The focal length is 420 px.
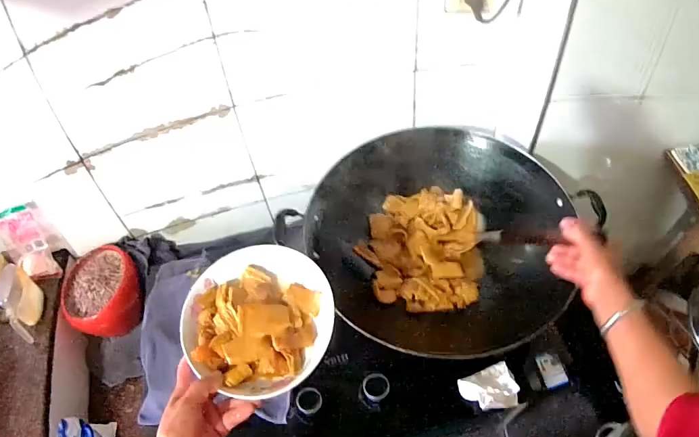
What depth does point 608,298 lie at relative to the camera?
0.390 m

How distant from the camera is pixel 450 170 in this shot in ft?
2.428

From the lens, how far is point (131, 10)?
51.4 cm

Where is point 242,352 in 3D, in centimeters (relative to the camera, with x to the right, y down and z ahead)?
(-12.0, 14.3, 43.4)

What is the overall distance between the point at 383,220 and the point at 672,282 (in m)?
1.407

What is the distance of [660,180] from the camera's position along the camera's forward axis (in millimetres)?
998

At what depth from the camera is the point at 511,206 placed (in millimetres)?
694

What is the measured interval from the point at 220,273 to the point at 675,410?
52.1cm

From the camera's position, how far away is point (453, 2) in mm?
624

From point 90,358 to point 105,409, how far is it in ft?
0.401

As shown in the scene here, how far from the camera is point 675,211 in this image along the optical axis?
1.046 meters

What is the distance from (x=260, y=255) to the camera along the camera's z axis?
52.2 centimetres

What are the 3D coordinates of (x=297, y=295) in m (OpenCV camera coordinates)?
(-0.061, 0.087, 0.481)

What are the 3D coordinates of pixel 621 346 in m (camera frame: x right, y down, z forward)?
(0.282, 0.128, 0.356)

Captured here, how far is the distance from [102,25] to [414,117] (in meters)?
0.602

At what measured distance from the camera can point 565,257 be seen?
0.502 meters
